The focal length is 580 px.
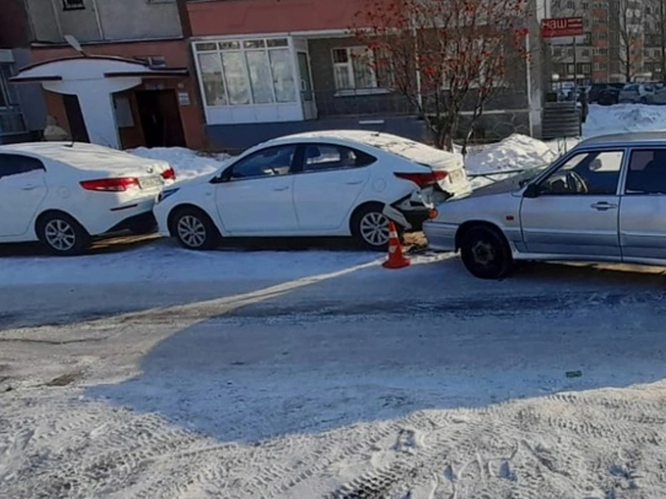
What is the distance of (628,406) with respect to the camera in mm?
3523

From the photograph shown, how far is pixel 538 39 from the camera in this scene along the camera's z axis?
19.3 meters

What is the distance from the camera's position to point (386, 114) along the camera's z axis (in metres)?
20.0

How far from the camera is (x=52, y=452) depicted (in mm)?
3584

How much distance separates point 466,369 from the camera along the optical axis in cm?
426

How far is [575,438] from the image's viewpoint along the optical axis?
10.7 feet

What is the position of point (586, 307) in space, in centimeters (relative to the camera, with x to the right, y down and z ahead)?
(228, 53, 517)

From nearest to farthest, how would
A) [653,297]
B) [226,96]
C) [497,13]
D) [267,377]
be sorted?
[267,377] → [653,297] → [497,13] → [226,96]

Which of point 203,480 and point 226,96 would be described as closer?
point 203,480

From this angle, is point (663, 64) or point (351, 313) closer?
point (351, 313)

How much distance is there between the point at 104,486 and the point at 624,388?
3.23m

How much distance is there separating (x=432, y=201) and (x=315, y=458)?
15.2 feet

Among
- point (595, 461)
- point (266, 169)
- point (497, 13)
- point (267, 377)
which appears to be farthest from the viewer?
point (497, 13)

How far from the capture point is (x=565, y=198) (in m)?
5.65

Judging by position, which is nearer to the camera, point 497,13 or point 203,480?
point 203,480

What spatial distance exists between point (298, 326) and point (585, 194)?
3029 millimetres

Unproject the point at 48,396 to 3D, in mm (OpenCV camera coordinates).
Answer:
(-2099, 1084, 4369)

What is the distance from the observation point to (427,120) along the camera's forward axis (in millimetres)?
13327

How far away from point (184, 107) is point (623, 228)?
59.6 feet

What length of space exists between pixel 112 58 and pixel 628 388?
1953cm

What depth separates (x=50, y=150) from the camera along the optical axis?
8.81m

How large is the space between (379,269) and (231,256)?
2.24 meters

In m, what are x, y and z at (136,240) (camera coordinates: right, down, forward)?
(-3.11, -0.15, 9.33)
